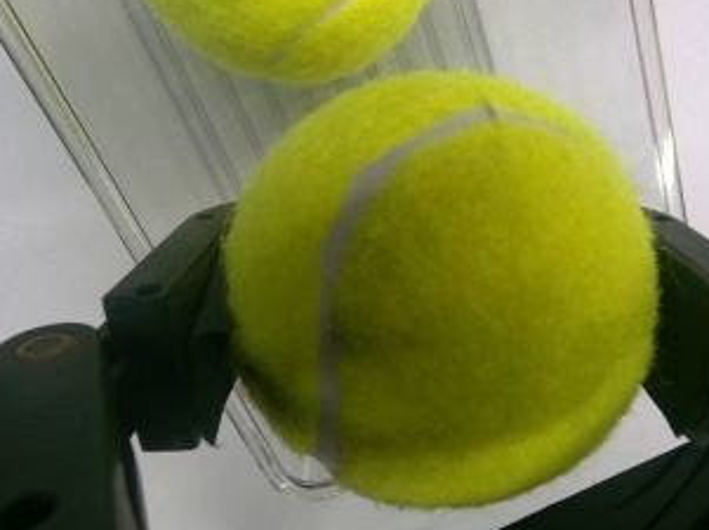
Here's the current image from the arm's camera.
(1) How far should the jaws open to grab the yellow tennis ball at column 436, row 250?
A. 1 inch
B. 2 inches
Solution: B
